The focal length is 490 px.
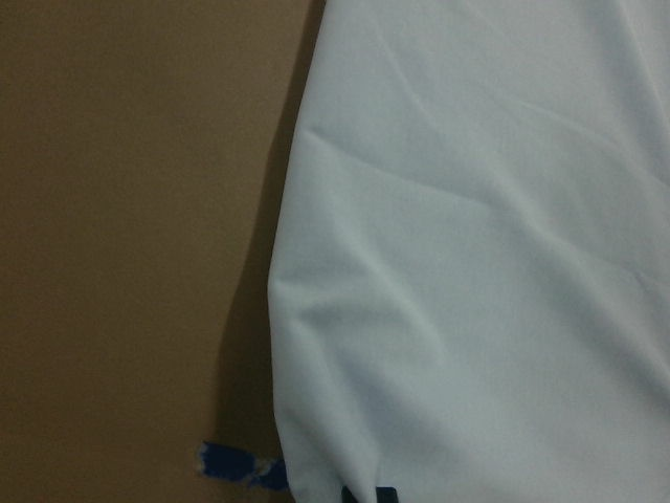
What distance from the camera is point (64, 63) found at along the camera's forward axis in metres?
0.14

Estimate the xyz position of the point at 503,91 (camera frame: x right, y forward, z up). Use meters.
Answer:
(0.075, 0.217, 0.073)

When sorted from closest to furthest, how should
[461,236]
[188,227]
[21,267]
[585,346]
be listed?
[21,267]
[188,227]
[461,236]
[585,346]

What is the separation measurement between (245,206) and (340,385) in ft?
0.22

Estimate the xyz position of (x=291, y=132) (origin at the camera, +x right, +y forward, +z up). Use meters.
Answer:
(-0.016, 0.173, 0.043)

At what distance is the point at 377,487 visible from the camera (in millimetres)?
158

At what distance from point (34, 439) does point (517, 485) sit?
18.0 centimetres

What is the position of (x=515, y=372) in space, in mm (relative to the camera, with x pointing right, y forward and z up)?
(78, 211, -51)

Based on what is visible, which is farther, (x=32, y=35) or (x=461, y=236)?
(x=461, y=236)

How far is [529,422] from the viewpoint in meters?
0.21

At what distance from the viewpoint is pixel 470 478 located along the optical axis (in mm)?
192

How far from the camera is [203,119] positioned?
16.0cm

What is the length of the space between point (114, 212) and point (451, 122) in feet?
0.44

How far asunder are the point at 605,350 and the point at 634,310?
0.03 metres

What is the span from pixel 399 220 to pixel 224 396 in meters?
0.09

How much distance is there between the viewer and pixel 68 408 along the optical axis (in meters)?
0.14

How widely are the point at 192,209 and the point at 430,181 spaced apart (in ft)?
0.31

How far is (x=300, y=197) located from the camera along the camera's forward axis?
0.17m

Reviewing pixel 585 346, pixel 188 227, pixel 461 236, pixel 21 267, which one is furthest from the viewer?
pixel 585 346

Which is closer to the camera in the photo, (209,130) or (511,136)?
(209,130)

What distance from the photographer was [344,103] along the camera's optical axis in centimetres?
18.2

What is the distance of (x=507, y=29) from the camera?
0.724 ft
